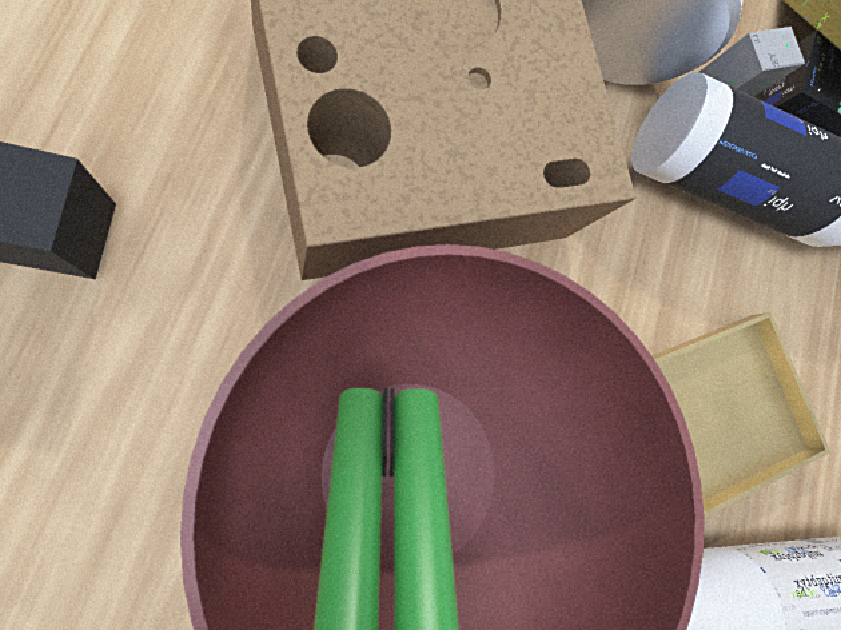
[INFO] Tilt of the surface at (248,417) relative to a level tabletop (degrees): 65
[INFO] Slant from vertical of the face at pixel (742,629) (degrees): 68
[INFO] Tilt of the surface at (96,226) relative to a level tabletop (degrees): 90
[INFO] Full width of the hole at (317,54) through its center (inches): 0.7
